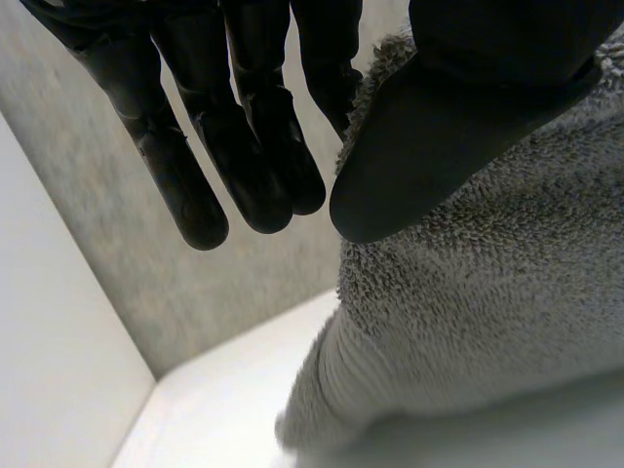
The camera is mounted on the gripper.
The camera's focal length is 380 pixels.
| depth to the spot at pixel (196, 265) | 28 in |
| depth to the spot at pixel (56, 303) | 22 in |
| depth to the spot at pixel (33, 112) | 26 in |
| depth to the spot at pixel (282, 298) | 30 in |
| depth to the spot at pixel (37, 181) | 26 in |
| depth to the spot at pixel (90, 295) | 25 in |
